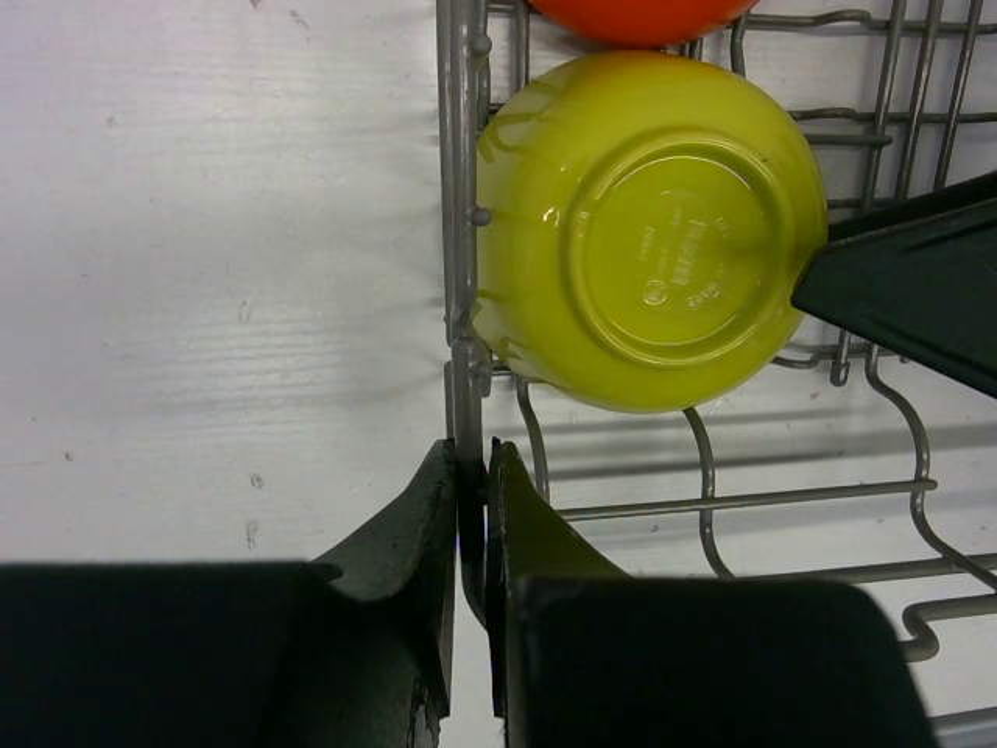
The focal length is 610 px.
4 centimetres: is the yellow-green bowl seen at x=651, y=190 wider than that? Yes.
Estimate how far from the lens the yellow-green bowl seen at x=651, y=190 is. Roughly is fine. Roughly 15 centimetres from the viewpoint.
